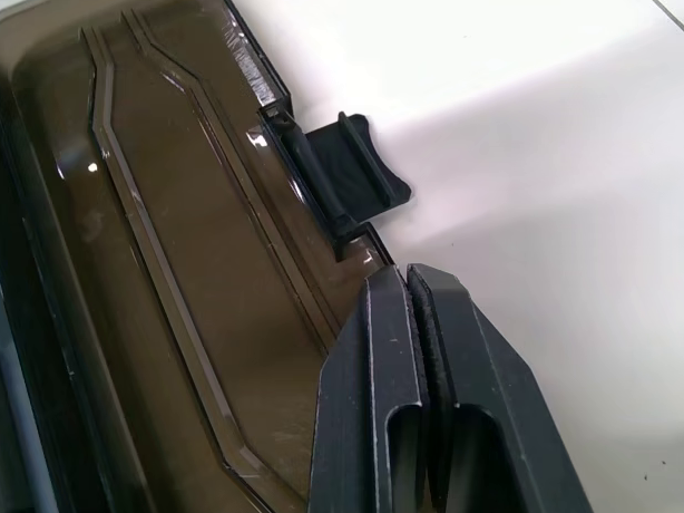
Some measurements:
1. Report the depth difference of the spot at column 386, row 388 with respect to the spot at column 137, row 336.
approx. -46 mm
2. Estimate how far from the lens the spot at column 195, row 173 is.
approx. 123 mm
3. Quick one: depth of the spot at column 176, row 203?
approx. 119 mm
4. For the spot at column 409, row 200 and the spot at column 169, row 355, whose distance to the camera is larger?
the spot at column 409, row 200
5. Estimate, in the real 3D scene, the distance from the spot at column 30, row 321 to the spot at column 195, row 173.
approx. 55 mm
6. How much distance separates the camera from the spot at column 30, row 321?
approx. 103 mm
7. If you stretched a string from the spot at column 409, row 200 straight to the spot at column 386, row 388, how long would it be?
approx. 76 mm
